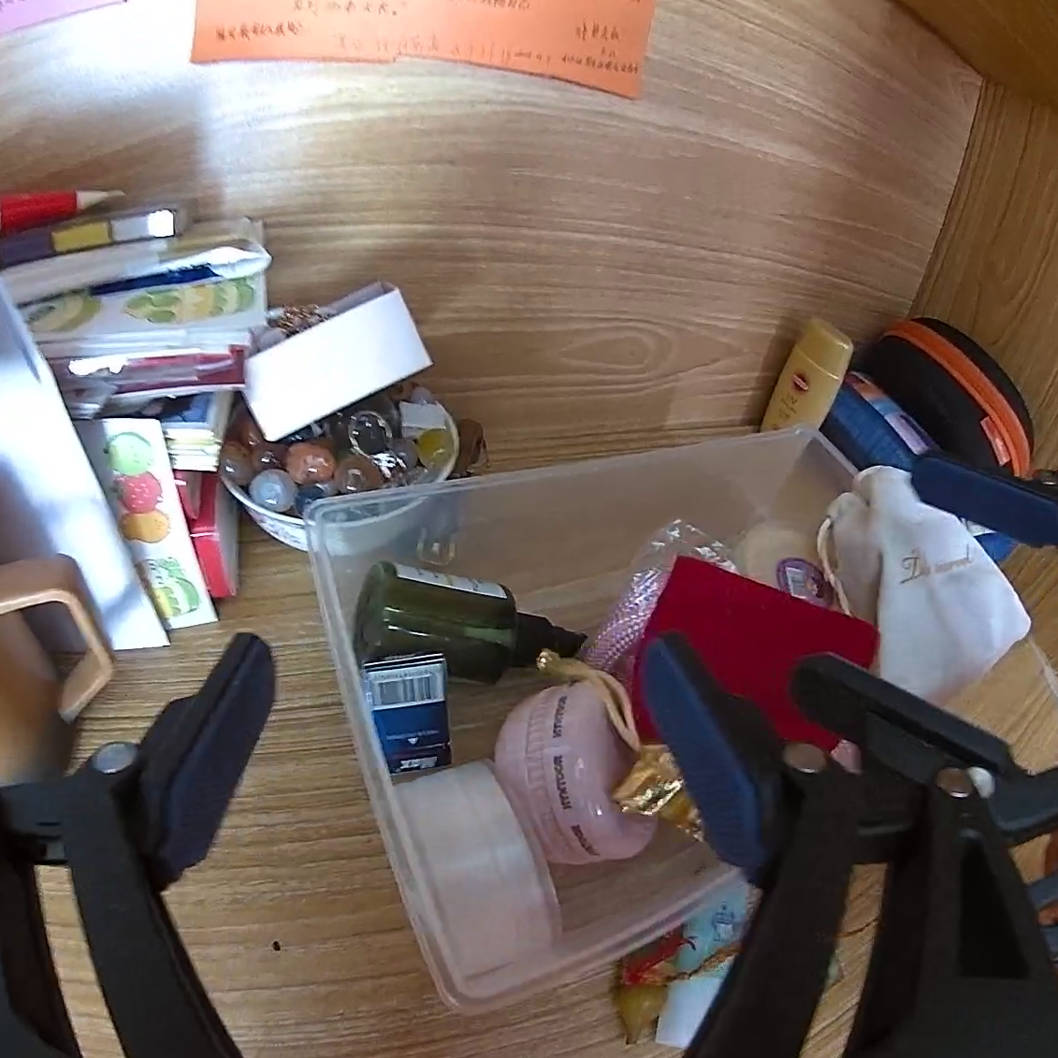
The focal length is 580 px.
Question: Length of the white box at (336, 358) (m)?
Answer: 0.070 metres

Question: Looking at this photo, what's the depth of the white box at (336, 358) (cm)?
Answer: 20.8 centimetres

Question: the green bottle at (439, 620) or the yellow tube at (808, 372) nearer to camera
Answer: The green bottle

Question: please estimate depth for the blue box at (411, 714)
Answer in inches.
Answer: 7.2 inches

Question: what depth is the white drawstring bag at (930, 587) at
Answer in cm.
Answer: 15.0 centimetres

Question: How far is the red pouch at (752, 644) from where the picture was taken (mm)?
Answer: 159 millimetres

